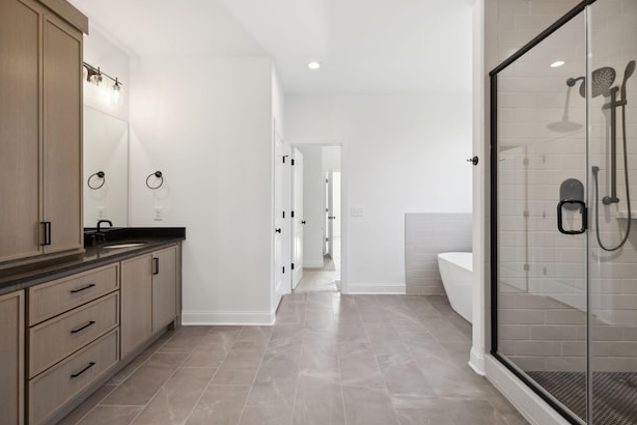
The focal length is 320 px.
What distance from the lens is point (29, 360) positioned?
143cm

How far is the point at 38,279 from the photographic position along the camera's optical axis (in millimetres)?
1483

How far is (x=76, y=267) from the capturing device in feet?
5.63

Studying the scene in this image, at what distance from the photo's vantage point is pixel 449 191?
4.18 meters

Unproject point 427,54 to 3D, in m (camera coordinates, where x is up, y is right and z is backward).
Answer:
(1.50, 1.04, -3.08)

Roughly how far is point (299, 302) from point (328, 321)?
0.74m

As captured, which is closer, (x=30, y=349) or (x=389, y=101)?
(x=30, y=349)

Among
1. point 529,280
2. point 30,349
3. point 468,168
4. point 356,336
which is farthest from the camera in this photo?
point 468,168

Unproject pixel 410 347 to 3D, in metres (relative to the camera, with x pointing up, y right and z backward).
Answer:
(-1.07, 0.73, -2.58)

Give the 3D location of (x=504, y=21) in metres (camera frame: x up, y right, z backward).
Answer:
(1.28, 1.25, -2.17)

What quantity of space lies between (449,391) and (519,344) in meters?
0.52

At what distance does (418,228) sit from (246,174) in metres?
2.31

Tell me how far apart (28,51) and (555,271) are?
9.74 feet

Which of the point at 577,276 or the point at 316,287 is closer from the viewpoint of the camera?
the point at 577,276

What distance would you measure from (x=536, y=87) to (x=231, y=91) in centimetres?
246

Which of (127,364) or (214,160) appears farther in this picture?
(214,160)

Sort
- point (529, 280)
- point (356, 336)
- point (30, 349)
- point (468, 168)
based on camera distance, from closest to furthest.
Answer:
point (30, 349) < point (529, 280) < point (356, 336) < point (468, 168)

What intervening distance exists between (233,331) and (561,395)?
93.9 inches

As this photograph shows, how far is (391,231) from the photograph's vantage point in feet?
13.7

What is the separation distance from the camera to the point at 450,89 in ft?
13.1

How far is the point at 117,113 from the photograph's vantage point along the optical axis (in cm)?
293

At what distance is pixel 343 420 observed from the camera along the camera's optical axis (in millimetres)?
1698

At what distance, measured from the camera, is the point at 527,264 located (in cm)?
200
